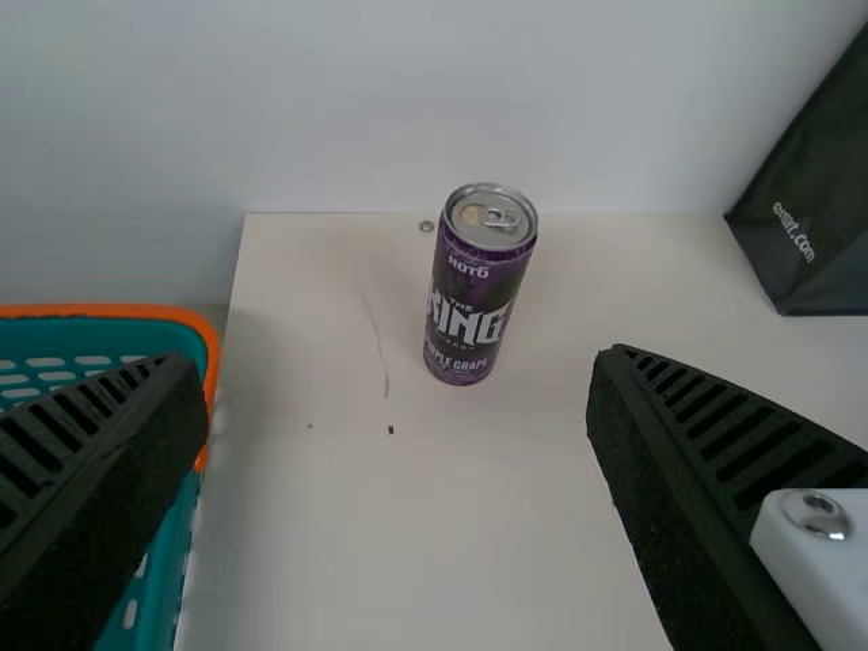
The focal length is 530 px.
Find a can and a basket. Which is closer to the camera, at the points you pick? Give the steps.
Can: at (490, 223), depth ~ 29.3 cm
Basket: at (52, 345), depth ~ 38.3 cm
Depths: 29.3 < 38.3
Closer to the camera: can
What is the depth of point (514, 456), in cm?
37.5
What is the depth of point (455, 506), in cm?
35.2
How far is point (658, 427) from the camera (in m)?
0.09
